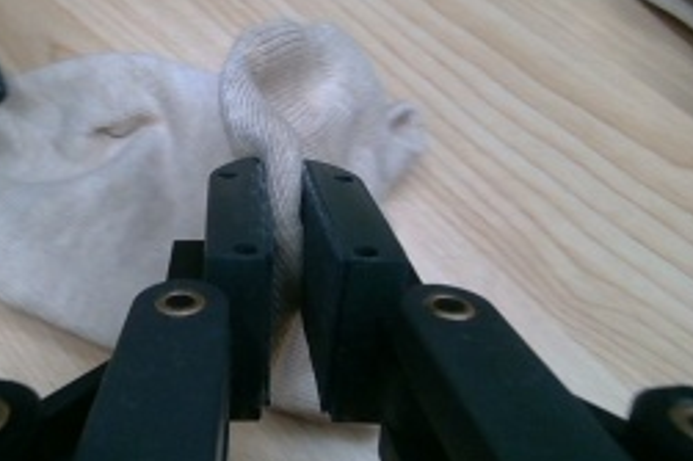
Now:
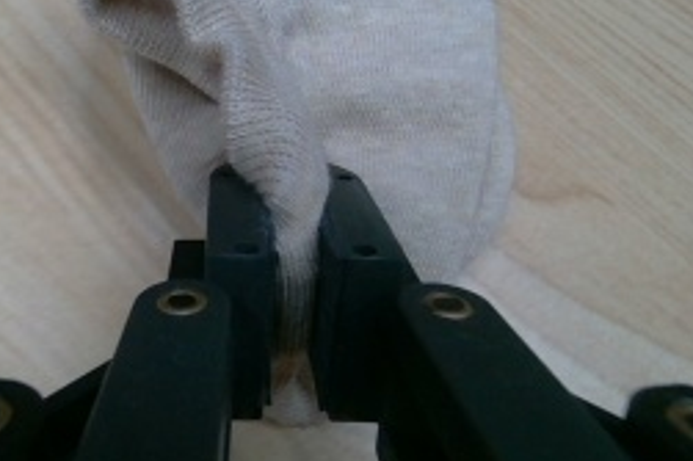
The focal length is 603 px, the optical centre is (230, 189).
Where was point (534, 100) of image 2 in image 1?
[669, 106]
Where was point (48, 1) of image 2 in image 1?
[317, 20]
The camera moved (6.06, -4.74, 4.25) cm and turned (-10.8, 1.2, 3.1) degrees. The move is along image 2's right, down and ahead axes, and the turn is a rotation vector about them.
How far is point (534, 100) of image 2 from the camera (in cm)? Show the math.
Same point in image 1: (669, 106)
Lens distortion: small
With the camera's turn undone = (669, 106) rotated by (10.8, -1.2, -3.1) degrees = (662, -37)
Disparity in y = -37 - 100 = -137 px
Pixels from centre = -37 - 189 = -226 px
Depth = (focal length * move down - pixels from centre * move ahead) / disparity = (603 * (-4.74) - (-226) * 4.25) / (-137) = (-2858.22 - (-960.5)) / (-137) = -1897.72 / (-137) = 13.9 cm
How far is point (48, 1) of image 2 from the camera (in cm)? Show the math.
Same point in image 1: (317, 20)
Lens distortion: small
With the camera's turn undone = (317, 20) rotated by (10.8, -1.2, -3.1) degrees = (297, -115)
Disparity in x = 297 - 48 = 249 px
Pixels from centre = 297 - 230 = 67 px
Depth = (focal length * move right - pixels from centre * move ahead) / disparity = (603 * 6.06 - 67 * 4.25) / 249 = (3654.18 - 284.75) / 249 = 3369.43 / 249 = 13.5 cm
